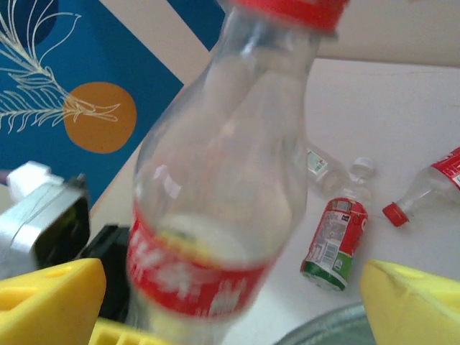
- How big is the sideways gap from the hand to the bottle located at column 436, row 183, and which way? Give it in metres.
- 0.256 metres right
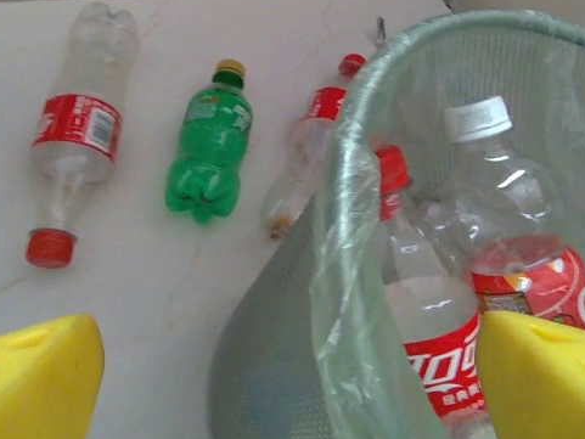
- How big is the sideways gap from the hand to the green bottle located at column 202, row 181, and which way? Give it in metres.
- 0.064 metres left
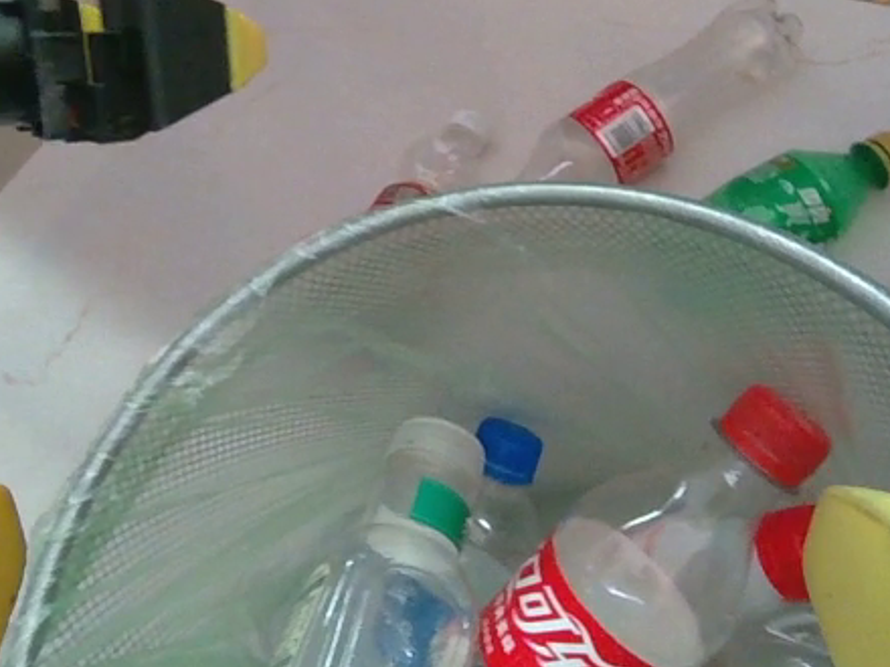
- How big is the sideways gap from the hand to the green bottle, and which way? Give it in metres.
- 0.222 metres right
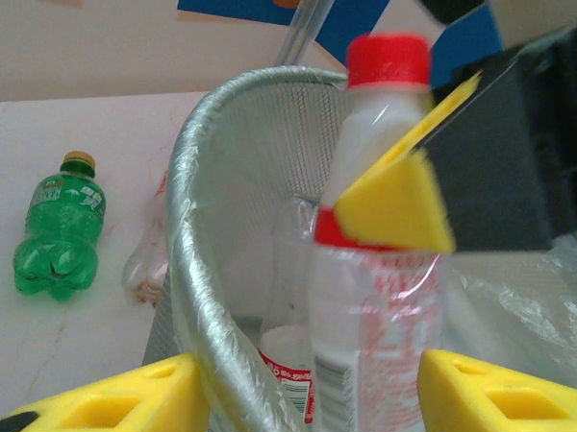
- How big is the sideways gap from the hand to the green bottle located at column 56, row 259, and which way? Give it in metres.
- 0.207 metres left
